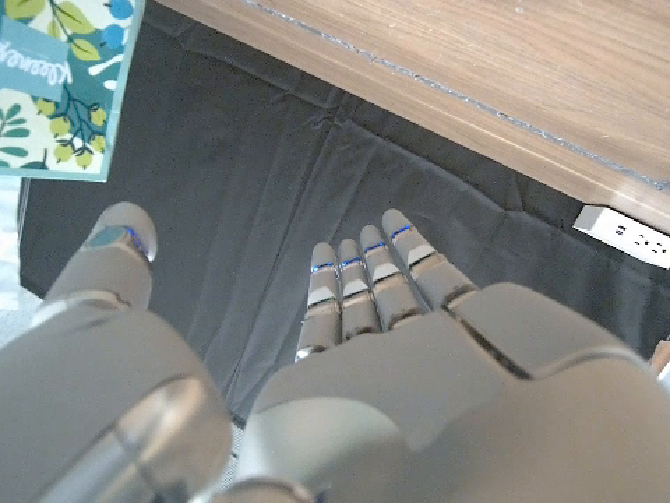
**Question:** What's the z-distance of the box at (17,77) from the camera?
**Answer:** Its depth is about 7.1 inches.

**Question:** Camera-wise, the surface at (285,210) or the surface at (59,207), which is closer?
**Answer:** Going with the surface at (285,210).

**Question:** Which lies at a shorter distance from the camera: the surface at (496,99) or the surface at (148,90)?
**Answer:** The surface at (496,99).

